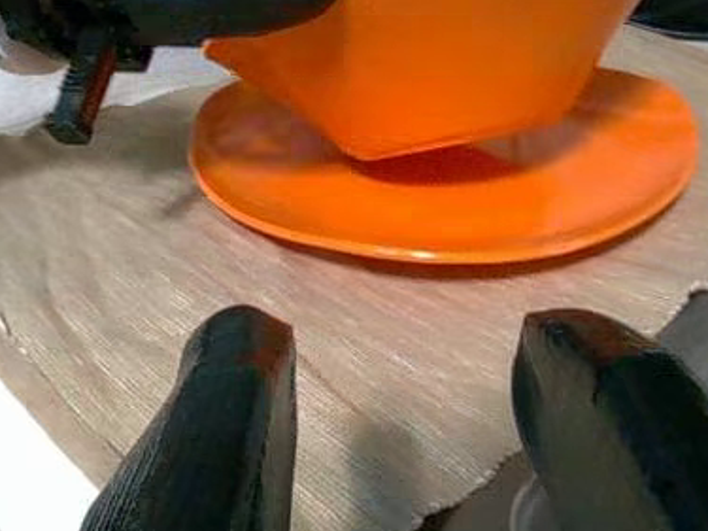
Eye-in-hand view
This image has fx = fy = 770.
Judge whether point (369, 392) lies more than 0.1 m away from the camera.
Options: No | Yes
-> Yes
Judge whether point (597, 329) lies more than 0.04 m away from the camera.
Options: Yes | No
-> Yes
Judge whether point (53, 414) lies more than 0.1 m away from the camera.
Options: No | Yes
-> Yes
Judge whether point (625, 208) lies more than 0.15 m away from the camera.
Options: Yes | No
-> Yes
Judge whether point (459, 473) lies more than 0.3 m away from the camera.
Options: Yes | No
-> No
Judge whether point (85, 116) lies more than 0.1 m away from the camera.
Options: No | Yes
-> Yes
